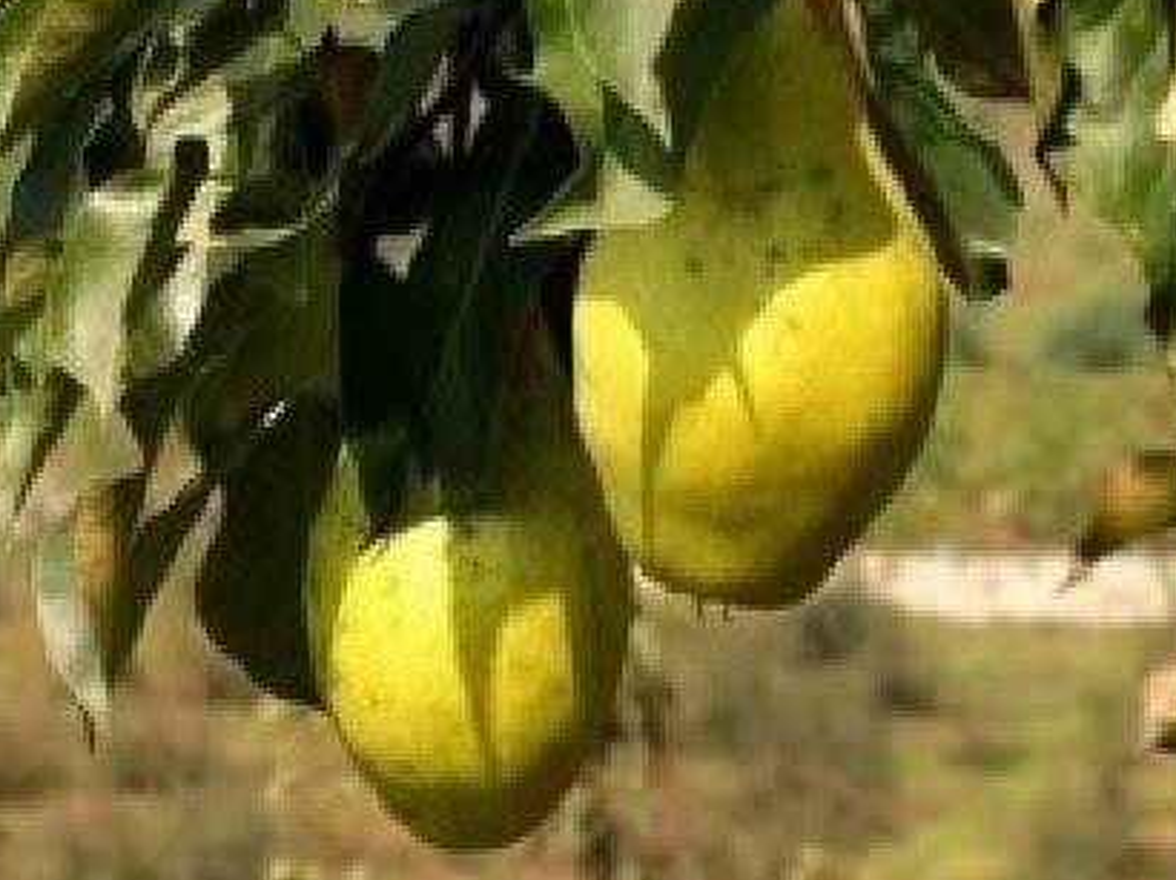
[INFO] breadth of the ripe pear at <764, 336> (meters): 0.07
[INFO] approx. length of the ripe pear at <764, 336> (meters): 0.12
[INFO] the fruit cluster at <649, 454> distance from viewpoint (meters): 1.28
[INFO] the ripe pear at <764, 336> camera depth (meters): 1.27
